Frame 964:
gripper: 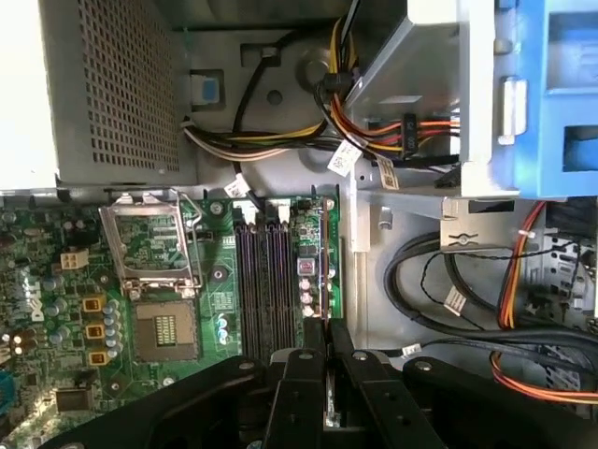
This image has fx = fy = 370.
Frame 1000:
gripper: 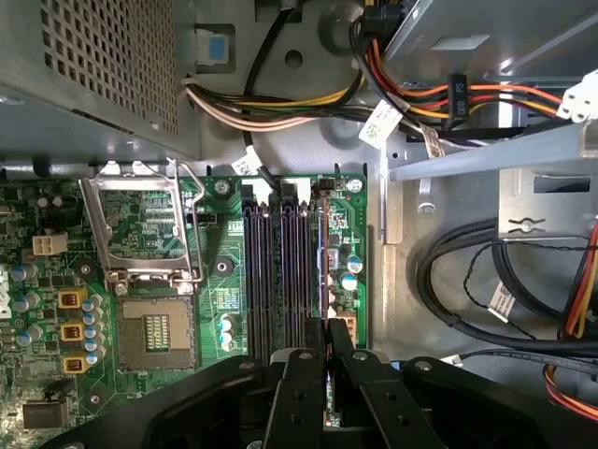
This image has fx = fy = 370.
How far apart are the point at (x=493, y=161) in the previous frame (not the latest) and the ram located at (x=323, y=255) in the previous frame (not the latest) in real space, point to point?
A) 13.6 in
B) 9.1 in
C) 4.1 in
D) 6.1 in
D) 6.1 in
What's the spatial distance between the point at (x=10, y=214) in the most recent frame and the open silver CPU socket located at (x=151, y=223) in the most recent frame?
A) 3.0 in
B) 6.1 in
A) 3.0 in
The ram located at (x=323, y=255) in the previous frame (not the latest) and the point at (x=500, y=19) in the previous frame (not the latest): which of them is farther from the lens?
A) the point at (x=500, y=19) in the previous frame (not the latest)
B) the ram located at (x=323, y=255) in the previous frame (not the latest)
B) the ram located at (x=323, y=255) in the previous frame (not the latest)
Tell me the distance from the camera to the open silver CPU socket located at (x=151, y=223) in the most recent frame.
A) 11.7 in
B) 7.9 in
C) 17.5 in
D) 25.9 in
B) 7.9 in
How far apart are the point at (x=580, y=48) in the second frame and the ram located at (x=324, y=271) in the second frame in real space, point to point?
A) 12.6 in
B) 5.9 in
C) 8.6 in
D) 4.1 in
B) 5.9 in
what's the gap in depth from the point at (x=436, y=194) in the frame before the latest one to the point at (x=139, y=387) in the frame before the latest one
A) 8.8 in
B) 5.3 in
B) 5.3 in
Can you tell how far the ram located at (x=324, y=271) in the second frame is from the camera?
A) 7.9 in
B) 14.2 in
A) 7.9 in
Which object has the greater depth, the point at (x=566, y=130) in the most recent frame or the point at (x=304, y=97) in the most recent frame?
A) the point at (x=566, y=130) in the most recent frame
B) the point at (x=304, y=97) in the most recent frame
B) the point at (x=304, y=97) in the most recent frame
